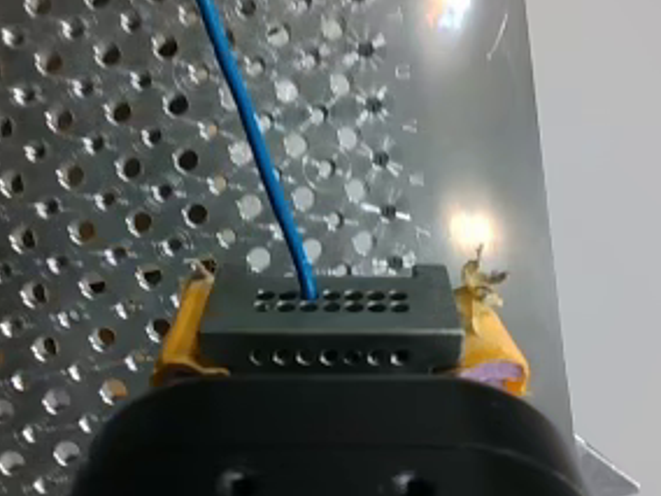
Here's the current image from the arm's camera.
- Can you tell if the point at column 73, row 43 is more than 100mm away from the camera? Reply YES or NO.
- YES
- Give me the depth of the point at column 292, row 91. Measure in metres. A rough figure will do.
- 0.26m
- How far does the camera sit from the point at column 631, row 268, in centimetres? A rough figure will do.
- 29cm
